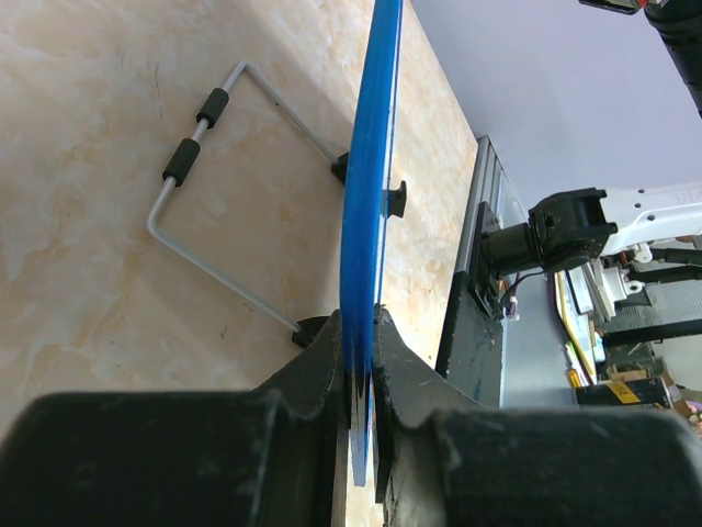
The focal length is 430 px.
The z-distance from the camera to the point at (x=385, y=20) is 9 centimetres.
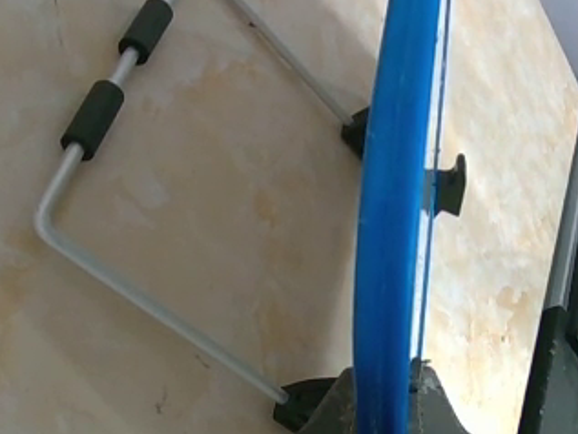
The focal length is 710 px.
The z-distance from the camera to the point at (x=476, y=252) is 42 centimetres.
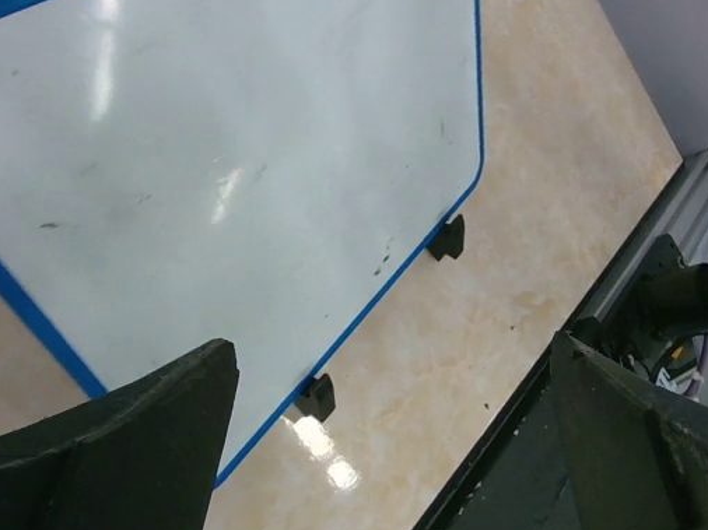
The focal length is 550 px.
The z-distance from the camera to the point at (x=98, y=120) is 17 centimetres.
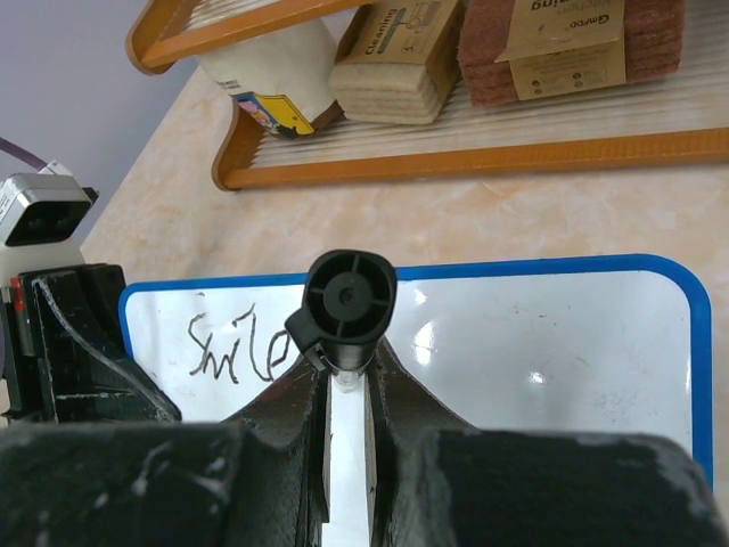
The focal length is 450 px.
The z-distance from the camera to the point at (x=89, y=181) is 67 centimetres.
